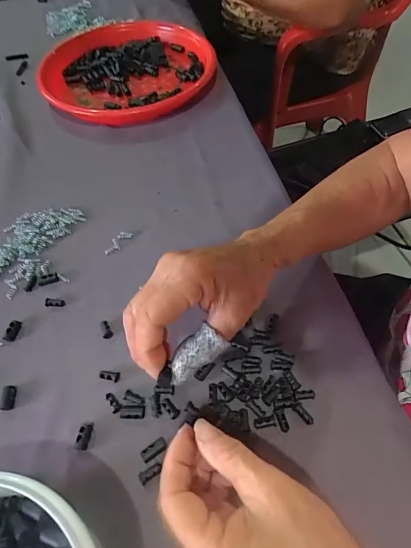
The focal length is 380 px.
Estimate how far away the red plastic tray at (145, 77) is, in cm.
56.6
